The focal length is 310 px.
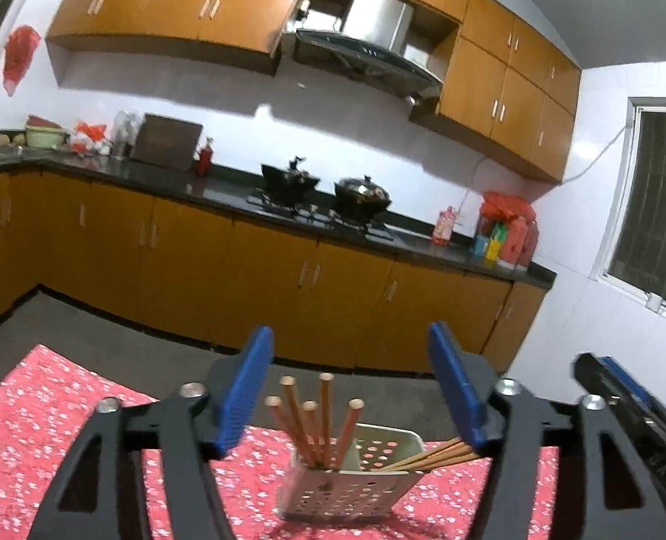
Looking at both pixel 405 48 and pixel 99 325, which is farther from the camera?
pixel 405 48

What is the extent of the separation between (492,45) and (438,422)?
86.50 inches

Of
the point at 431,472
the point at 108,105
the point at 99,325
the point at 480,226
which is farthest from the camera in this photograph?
the point at 480,226

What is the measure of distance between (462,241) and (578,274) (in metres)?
0.893

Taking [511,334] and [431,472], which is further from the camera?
[511,334]

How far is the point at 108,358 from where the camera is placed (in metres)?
1.110

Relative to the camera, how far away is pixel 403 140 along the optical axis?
6.004 feet

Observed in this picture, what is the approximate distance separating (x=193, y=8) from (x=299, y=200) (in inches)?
48.50

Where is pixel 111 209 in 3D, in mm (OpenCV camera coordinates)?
(-1028, -257, 1146)

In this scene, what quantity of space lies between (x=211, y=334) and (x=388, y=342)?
91.7cm

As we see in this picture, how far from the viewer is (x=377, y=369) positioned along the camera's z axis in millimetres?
1743

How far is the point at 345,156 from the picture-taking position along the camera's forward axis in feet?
5.930

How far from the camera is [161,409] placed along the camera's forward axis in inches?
3.18

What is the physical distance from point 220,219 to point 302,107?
907 mm

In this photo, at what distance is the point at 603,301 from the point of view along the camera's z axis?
4.262 ft

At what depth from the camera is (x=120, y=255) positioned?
1228mm

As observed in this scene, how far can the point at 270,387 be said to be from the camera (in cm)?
138.5

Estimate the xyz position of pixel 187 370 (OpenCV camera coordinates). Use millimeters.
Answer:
(-681, 476, 1286)

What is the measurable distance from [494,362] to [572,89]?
211.1cm

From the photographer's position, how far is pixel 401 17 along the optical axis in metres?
1.271

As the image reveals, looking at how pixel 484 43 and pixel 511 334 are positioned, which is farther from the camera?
pixel 511 334

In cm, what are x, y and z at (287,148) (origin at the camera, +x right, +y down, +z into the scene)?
(-27.5, -71.6, 173.7)

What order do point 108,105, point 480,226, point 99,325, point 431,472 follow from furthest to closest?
point 480,226
point 108,105
point 99,325
point 431,472
